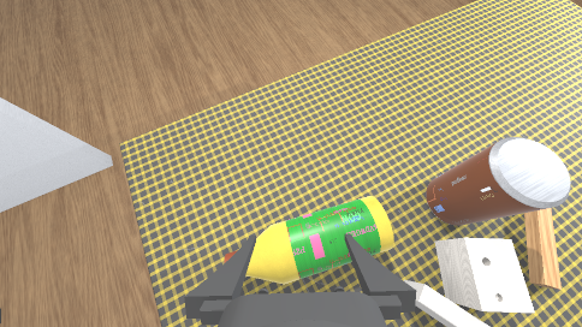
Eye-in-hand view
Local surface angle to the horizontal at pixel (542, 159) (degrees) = 0 degrees
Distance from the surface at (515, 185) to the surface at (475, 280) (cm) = 10 centimeters
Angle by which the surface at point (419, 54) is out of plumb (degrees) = 90 degrees
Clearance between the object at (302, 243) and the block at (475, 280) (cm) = 7 centimeters
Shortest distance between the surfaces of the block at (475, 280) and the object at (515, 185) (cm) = 2 centimeters
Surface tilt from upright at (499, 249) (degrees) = 90 degrees
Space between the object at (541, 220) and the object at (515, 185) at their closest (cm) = 6 centimeters
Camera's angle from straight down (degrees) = 22 degrees
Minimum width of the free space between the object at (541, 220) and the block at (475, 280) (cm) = 6 centimeters
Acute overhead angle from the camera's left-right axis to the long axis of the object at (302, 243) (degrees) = 15 degrees
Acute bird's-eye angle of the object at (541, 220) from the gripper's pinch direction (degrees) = 71 degrees
